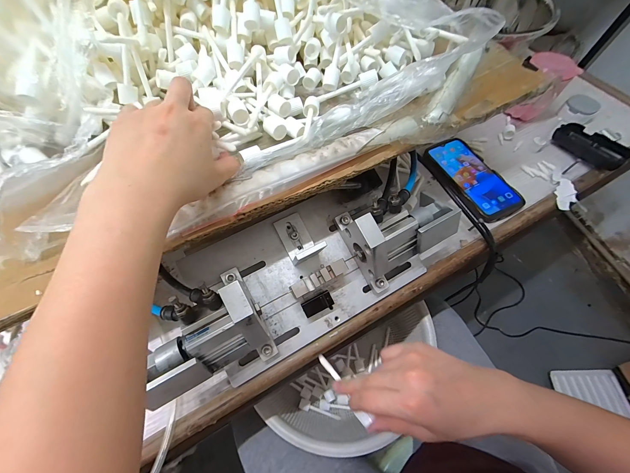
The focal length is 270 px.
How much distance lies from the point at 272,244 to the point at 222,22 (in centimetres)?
26.2

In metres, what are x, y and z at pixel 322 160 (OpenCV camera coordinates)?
(0.007, -0.076, 0.265)

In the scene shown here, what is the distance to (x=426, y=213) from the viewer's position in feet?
1.09

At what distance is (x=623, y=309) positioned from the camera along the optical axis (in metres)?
1.04

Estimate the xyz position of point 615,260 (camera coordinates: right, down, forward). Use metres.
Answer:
(1.215, 0.097, 1.079)

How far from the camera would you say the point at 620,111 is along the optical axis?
1.894 feet

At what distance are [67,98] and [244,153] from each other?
19.6 centimetres

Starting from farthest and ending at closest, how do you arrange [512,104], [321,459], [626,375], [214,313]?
[626,375], [321,459], [512,104], [214,313]

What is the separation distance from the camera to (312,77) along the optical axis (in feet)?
1.09

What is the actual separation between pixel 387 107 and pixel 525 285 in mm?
1223

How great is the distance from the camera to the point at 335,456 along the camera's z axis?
41.5cm

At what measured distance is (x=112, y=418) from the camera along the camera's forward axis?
5.24 inches

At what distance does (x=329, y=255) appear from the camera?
34.5cm

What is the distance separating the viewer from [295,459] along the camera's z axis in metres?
0.41

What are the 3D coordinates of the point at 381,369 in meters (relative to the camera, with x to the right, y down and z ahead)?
(0.063, 0.128, 0.255)

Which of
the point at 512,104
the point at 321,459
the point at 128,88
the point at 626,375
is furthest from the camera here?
the point at 626,375

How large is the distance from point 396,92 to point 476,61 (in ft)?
0.52

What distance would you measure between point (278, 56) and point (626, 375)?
1.47 metres

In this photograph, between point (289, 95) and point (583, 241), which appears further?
point (583, 241)

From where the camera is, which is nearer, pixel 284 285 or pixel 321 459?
pixel 284 285

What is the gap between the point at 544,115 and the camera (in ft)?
1.88

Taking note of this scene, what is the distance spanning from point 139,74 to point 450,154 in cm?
47.1
